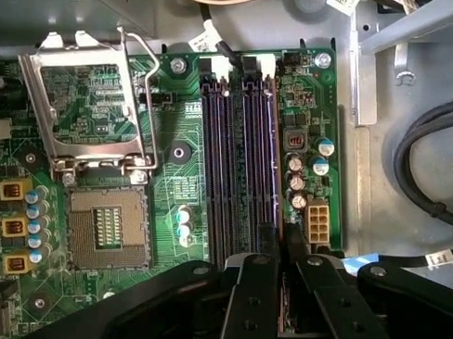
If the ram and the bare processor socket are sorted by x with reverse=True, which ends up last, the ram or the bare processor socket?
the bare processor socket
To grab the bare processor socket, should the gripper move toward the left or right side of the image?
left
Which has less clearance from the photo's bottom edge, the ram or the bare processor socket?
the bare processor socket
